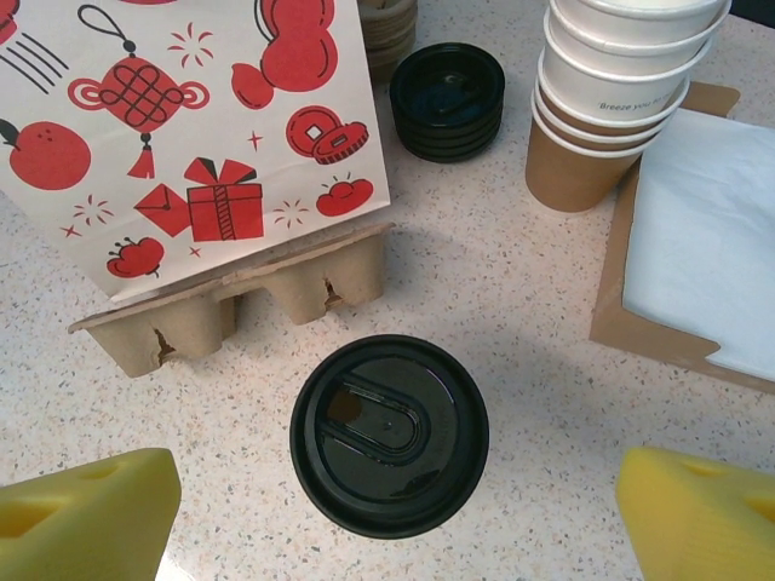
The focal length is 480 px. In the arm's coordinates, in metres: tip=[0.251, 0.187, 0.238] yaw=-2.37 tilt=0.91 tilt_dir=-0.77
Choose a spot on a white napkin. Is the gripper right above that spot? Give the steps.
White napkin: at (700, 257)
Where the gripper would land: (407, 499)
Error right in the image ≈ 0.205 m
Error up in the image ≈ 0.156 m
Image right, in the arm's axes = (cos(yaw), sin(yaw)) = (cos(-2.37), sin(-2.37)) = (-0.717, -0.697)
Image up, in the arm's axes = (-sin(yaw), cos(yaw)) = (0.697, -0.717)
Move = error right × image right + error up × image up = 0.205 × (-0.717, -0.697) + 0.156 × (0.697, -0.717) = (-0.038, -0.255) m
Goal = tip + move = (0.251, 0.187) + (-0.038, -0.255) = (0.213, -0.068) m
Length of the move = √((-0.038)² + (-0.255)²) = 0.258 m
Lined up (within 0.02 m)? 0.258 ≥ 0.02, so no
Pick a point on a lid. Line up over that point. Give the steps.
Lid: at (391, 436)
Where the gripper would land: (407, 499)
Error right in the image ≈ -0.006 m
Error up in the image ≈ 0.025 m
Image right, in the arm's axes = (cos(yaw), sin(yaw)) = (cos(-2.37), sin(-2.37)) = (-0.717, -0.697)
Image up, in the arm's axes = (-sin(yaw), cos(yaw)) = (0.697, -0.717)
Move = error right × image right + error up × image up = -0.006 × (-0.717, -0.697) + 0.025 × (0.697, -0.717) = (0.022, -0.014) m
Goal = tip + move = (0.251, 0.187) + (0.022, -0.014) = (0.273, 0.173) m
Length of the move = √(0.022² + (-0.014)²) = 0.026 m
Already lined up (within 0.02 m)? 0.026 ≥ 0.02, so no
